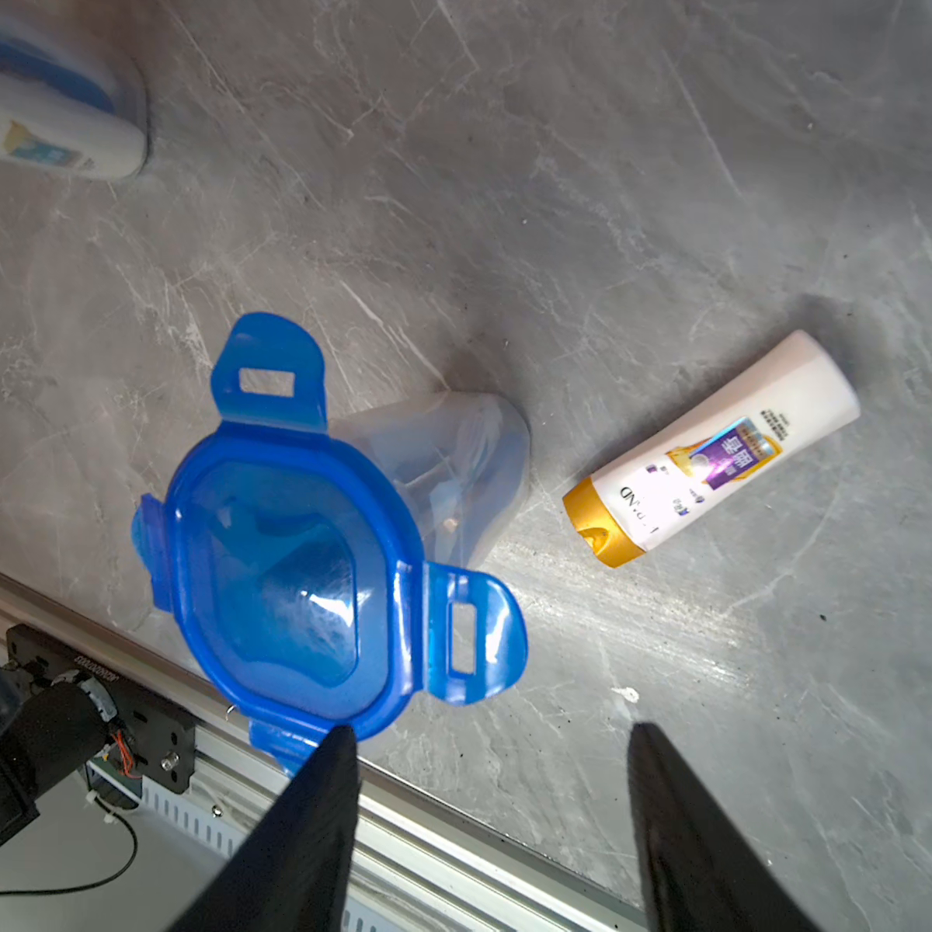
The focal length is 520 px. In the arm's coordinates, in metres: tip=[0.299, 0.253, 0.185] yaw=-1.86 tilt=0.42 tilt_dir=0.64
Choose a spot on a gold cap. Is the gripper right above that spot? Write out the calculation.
Gold cap: pixel (589, 516)
Where the gripper would land: (538, 661)
Offset right in the image ≈ -0.009 m (measured parallel to the ground, though from here the point appears right of the landing spot)
Offset up in the image ≈ -0.007 m (measured parallel to the ground, though from here the point appears above the landing spot)
Image right, in the arm's axes = (cos(yaw), sin(yaw)) = (cos(-1.86), sin(-1.86)) = (-0.285, -0.958)
Image up, in the arm's axes = (-sin(yaw), cos(yaw)) = (0.958, -0.285)
Move = offset right × image right + offset up × image up = -0.009 × (-0.285, -0.958) + (-0.007) × (0.958, -0.285) = (-0.004, 0.011) m
New position = tip + move = (0.299, 0.253) + (-0.004, 0.011) = (0.295, 0.264) m
Length of the move = √((-0.004)² + 0.011²) = 0.012 m
Lined up (within 0.02 m)? 0.012 < 0.02, so yes
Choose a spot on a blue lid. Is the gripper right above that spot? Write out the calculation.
Blue lid: pixel (300, 587)
Where the gripper would land: (538, 661)
Offset right in the image ≈ -0.063 m
Offset up in the image ≈ 0.008 m
Image right, in the arm's axes = (cos(yaw), sin(yaw)) = (cos(-1.86), sin(-1.86)) = (-0.285, -0.958)
Image up, in the arm's axes = (-sin(yaw), cos(yaw)) = (0.958, -0.285)
Move = offset right × image right + offset up × image up = -0.063 × (-0.285, -0.958) + 0.008 × (0.958, -0.285) = (0.026, 0.058) m
New position = tip + move = (0.299, 0.253) + (0.026, 0.058) = (0.325, 0.311) m
Length of the move = √(0.026² + 0.058²) = 0.064 m
Lined up (within 0.02 m)? 0.064 ≥ 0.02, so no
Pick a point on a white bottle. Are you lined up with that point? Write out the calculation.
White bottle: pixel (791, 399)
Where the gripper would land: (538, 661)
Offset right in the image ≈ 0.065 m
Offset up in the image ≈ 0.047 m
Image right, in the arm's axes = (cos(yaw), sin(yaw)) = (cos(-1.86), sin(-1.86)) = (-0.285, -0.958)
Image up, in the arm's axes = (-sin(yaw), cos(yaw)) = (0.958, -0.285)
Move = offset right × image right + offset up × image up = 0.065 × (-0.285, -0.958) + 0.047 × (0.958, -0.285) = (0.027, -0.076) m
New position = tip + move = (0.299, 0.253) + (0.027, -0.076) = (0.326, 0.177) m
Length of the move = √(0.027² + (-0.076)²) = 0.081 m
Lined up (within 0.02 m)? 0.081 ≥ 0.02, so no
